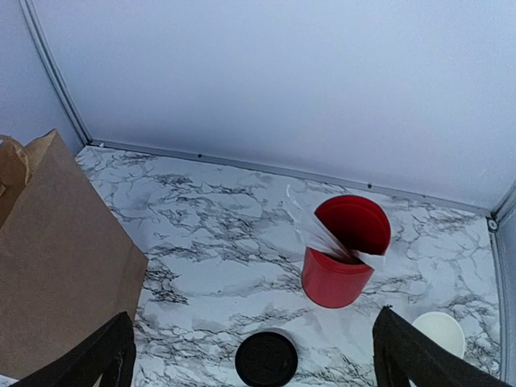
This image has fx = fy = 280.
Q: Tell me the sideways offset of the red cup at pixel (344, 254) relative to the end effector. Measure in millimetres. Just the number. Use signs: + is right.
A: 115
Q: How far does the hand have to reach forward to get level with the red cup at pixel (344, 254)? Measure in millimetres. Just the number.
A: 195
